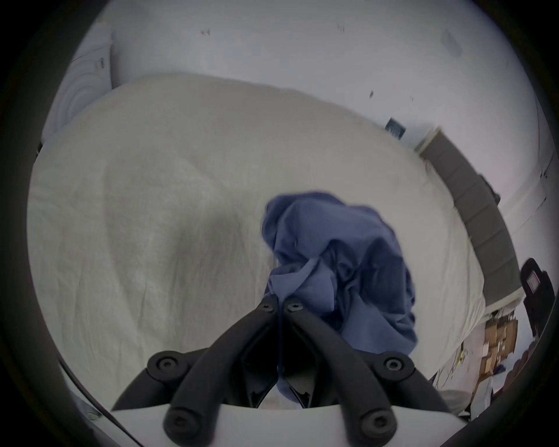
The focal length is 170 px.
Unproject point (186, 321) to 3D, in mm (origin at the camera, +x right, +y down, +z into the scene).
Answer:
(-96, 101, 132)

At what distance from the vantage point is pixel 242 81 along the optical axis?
0.576m

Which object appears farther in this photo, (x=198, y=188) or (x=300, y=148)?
(x=300, y=148)

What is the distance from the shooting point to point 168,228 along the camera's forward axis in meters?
0.172

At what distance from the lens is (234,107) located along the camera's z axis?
36.8 centimetres

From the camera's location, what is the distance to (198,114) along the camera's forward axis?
0.305 metres

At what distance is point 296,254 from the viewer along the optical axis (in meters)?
0.171

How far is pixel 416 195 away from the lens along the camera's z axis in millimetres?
455

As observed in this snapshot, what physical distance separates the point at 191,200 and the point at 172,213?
0.102 feet

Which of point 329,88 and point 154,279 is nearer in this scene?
point 154,279

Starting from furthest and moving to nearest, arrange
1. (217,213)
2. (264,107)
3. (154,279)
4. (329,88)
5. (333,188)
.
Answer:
1. (329,88)
2. (264,107)
3. (333,188)
4. (217,213)
5. (154,279)

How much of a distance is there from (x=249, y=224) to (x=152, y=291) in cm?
14.4

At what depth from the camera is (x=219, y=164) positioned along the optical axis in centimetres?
24.3

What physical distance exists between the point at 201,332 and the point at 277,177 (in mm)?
243

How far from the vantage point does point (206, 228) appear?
189 mm

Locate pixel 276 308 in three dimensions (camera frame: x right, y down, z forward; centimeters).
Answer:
(-0.2, 4.9, 8.8)

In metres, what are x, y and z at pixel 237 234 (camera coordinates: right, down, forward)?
(-0.052, 0.014, 0.198)

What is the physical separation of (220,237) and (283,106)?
495mm

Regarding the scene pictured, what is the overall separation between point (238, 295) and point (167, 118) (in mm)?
398

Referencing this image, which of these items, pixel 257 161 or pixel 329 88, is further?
pixel 329 88

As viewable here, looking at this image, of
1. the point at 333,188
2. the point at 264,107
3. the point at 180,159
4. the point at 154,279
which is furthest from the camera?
the point at 264,107

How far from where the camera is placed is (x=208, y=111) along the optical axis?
321 mm

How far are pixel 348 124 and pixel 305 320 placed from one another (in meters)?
0.738
